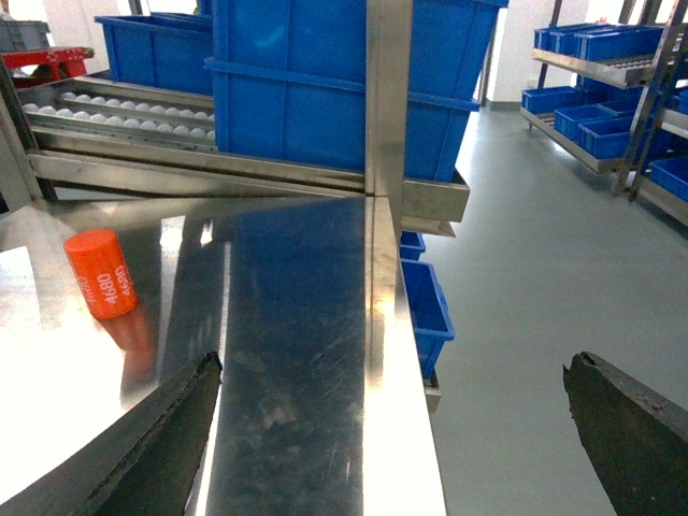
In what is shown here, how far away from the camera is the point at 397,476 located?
29.5 cm

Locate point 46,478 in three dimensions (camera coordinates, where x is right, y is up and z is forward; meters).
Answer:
(-0.046, -0.032, 0.065)

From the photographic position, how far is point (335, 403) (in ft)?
1.153

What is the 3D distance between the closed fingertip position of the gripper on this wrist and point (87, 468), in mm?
61

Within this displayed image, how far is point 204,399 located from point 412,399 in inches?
11.20

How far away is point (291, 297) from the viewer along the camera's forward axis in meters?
0.485

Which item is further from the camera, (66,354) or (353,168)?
(353,168)

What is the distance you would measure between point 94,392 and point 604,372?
1.295 ft

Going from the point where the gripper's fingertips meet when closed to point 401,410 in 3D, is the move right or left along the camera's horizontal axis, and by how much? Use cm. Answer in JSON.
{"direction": "right", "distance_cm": 3.2}

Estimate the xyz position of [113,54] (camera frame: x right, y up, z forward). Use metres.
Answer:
(-0.626, 0.562, 1.124)

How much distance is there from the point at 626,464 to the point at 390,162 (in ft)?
2.171

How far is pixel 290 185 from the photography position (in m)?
0.765

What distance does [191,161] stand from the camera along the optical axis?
0.762 m

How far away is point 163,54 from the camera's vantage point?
1.136m

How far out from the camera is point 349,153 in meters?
0.796

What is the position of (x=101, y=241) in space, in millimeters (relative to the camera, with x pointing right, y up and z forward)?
(-246, 25, 421)

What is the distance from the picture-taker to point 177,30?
1103 mm

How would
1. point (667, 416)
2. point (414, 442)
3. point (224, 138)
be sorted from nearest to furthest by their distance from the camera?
1. point (667, 416)
2. point (414, 442)
3. point (224, 138)

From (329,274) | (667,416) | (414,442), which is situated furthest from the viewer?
(329,274)

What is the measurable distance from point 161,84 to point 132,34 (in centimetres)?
13.0

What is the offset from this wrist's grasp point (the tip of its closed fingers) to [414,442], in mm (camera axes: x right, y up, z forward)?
(38, -108, 218)

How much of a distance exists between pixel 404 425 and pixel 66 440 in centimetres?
25.6

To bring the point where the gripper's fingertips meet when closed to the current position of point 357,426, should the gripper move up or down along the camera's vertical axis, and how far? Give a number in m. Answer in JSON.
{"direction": "down", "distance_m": 0.100}

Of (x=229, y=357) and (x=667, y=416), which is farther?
(x=229, y=357)

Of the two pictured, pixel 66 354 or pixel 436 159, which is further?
pixel 436 159

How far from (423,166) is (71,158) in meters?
0.616

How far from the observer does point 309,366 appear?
0.390 metres
